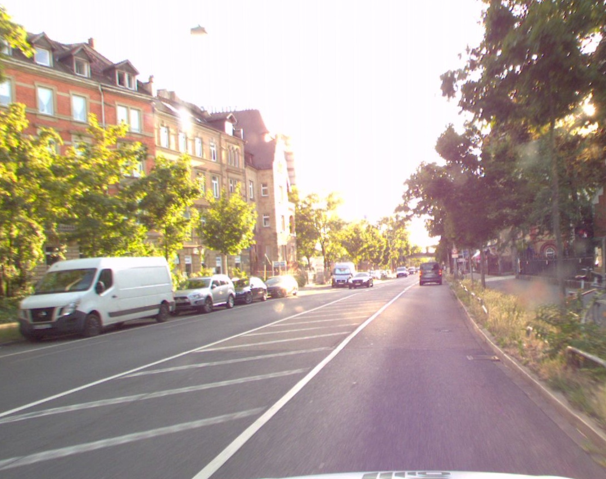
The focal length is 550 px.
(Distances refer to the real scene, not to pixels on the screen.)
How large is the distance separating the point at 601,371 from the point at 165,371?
253 inches

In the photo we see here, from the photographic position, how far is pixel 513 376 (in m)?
7.30

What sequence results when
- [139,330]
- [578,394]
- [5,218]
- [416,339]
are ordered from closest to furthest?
[578,394] → [416,339] → [139,330] → [5,218]

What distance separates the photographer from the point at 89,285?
1772 centimetres

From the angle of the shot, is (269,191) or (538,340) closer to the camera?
(538,340)

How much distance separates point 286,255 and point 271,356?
57864 mm

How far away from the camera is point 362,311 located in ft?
64.9

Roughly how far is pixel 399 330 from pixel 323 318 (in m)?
4.57

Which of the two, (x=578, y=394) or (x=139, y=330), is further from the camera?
(x=139, y=330)

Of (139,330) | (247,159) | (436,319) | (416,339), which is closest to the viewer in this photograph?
(416,339)

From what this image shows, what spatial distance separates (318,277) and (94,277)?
160 ft

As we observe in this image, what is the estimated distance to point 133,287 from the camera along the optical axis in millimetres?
19858

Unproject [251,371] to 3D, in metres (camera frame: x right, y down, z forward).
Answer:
(-0.71, 2.01, 8.53)

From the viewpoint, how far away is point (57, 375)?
968 centimetres

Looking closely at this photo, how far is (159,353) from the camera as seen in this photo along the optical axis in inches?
446

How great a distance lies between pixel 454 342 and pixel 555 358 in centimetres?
476

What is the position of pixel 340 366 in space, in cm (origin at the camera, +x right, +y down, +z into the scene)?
(67, 200, 861)

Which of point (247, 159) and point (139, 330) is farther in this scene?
point (247, 159)

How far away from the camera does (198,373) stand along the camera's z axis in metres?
8.68

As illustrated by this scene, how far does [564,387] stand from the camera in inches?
222

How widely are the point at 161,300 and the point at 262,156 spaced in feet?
152

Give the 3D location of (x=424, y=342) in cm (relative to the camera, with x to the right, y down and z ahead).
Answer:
(259, 211, 1096)

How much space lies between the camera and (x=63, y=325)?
55.1 feet
